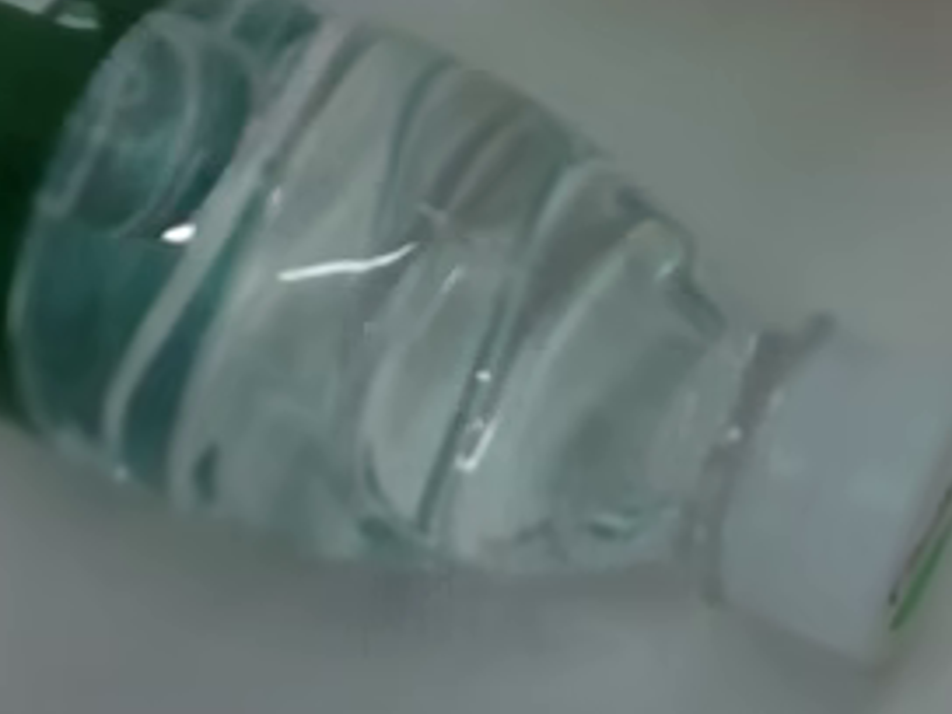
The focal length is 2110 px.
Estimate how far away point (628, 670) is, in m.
0.25
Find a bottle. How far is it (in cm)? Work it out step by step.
Location: (201, 285)
Opposite edges: (136, 487), (316, 13)
Size in pixels = sqrt((316 - 136)**2 + (487 - 13)**2) = 507 px
True size ~ 5.6 cm
Depth = focal length * true size / size in pixels = 2110 * 5.6 / 507 = 23.3 cm
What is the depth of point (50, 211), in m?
0.23
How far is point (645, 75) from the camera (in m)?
0.28
